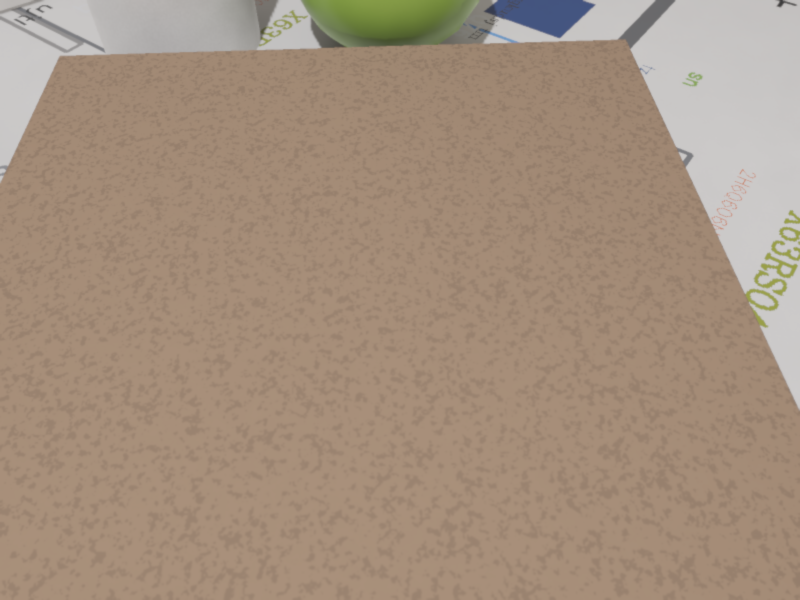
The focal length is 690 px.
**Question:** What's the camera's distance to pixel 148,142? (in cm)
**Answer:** 22.4

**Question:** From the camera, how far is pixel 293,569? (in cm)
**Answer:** 13.9

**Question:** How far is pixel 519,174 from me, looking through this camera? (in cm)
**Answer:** 21.4

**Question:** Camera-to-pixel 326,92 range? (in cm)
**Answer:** 24.1

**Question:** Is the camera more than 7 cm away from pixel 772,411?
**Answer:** Yes.

